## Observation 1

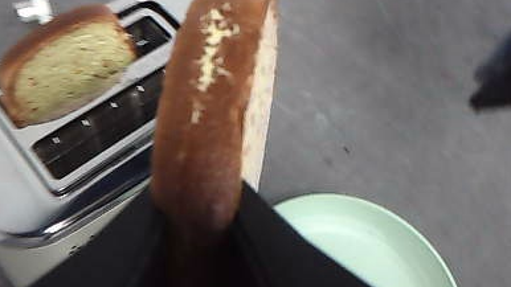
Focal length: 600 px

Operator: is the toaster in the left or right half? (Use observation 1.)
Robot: left
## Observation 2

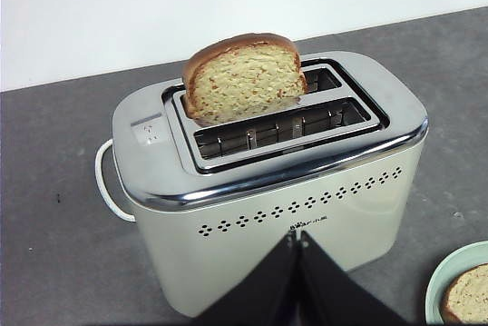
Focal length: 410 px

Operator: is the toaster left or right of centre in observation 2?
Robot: right
